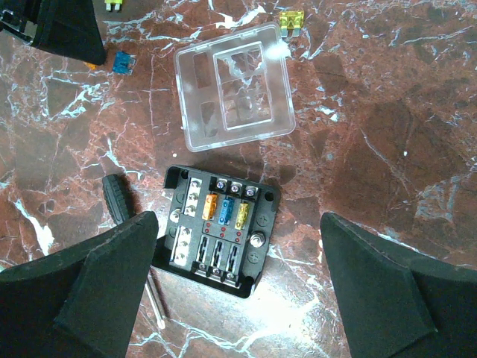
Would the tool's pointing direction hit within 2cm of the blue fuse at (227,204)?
no
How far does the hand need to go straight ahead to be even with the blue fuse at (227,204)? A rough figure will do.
4cm
